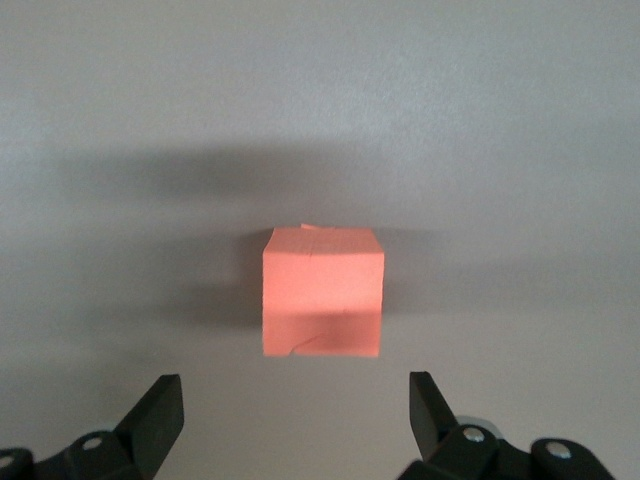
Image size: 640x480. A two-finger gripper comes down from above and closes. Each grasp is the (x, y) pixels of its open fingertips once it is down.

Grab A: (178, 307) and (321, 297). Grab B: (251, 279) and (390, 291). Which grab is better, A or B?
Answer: B

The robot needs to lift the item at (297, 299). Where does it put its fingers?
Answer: [[250, 285], [391, 284]]

